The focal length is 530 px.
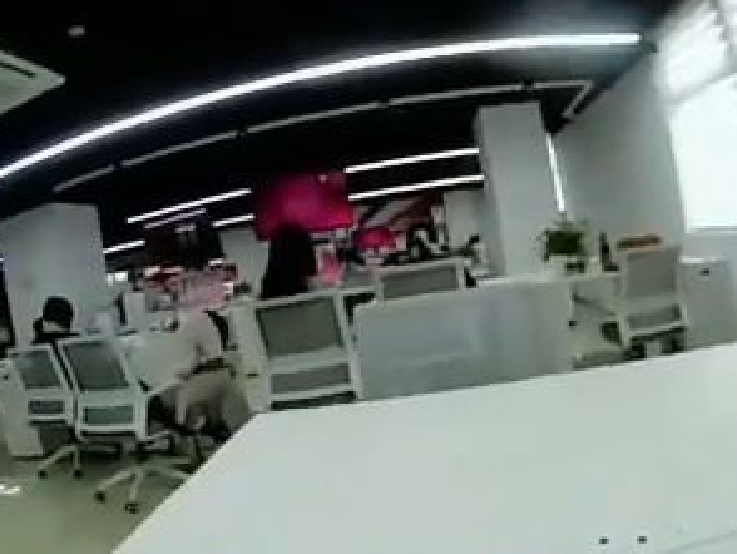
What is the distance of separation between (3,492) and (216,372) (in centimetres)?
186.2

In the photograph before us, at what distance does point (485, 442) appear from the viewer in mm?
690

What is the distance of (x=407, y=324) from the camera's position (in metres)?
1.479

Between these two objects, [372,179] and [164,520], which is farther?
[372,179]

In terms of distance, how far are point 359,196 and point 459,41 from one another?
6.075 feet

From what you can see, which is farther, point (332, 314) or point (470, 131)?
point (470, 131)

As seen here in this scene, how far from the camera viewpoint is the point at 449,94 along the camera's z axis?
4.888m

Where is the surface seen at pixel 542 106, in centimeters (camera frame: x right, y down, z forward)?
(187.4, -187.4, 533.3)

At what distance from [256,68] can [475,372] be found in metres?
3.322

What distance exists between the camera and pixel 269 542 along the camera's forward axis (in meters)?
0.502

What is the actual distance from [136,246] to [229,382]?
8.447ft

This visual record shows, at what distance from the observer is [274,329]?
7.671ft

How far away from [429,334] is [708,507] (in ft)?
3.588

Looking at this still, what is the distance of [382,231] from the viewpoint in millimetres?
5079

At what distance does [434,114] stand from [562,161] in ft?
5.560

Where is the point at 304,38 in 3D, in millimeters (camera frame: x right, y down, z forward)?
(-472, -1812, 3716)

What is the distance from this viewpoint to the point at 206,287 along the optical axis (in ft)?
14.357

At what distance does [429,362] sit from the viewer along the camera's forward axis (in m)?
1.457

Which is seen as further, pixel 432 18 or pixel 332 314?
pixel 432 18

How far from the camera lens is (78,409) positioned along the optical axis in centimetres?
251.1

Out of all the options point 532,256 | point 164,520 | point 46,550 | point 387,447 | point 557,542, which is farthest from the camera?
point 532,256

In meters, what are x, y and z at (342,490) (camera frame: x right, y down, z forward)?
(-0.032, 0.259, 0.610)

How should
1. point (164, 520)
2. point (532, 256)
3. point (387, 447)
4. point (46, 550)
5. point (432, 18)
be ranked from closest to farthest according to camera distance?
point (164, 520)
point (387, 447)
point (46, 550)
point (432, 18)
point (532, 256)
